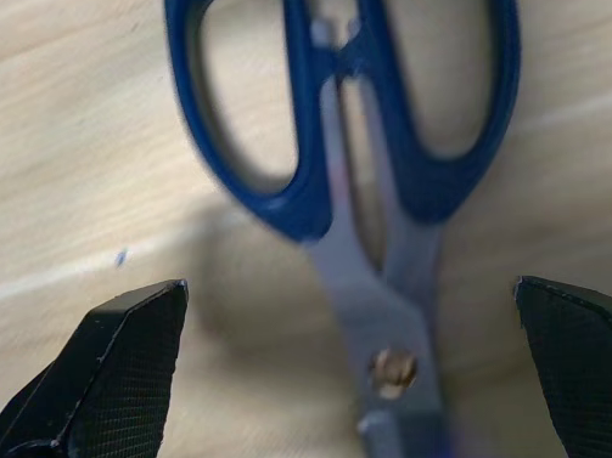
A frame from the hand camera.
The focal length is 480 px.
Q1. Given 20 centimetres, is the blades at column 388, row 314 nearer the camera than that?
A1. yes

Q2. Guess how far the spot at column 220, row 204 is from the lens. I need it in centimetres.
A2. I'd estimate 12.3 centimetres.

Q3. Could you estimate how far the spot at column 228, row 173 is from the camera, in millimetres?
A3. That's 115 millimetres.

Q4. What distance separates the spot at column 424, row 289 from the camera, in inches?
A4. Maybe 4.2 inches.

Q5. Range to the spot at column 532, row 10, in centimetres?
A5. Somewhere near 12.2 centimetres.

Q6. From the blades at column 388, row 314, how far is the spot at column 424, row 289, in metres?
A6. They're about 0.010 metres apart.

